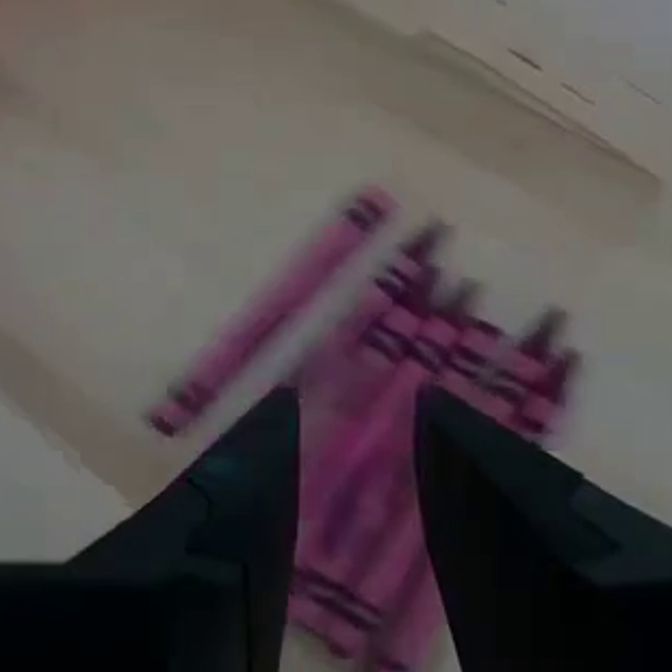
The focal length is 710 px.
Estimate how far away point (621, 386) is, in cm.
15.9
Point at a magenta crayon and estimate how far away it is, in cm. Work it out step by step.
Location: (319, 261)
Opposite edges: (158, 429), (384, 193)
Apparent size = sqrt((384 - 158)^2 + (429 - 193)^2) = 327 px
Physical size ≈ 8.1 cm
Distance = focal length * physical size / apparent size = 710 * 8.1 / 327 = 17.6 cm
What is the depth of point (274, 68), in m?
0.188
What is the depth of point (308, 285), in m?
0.175
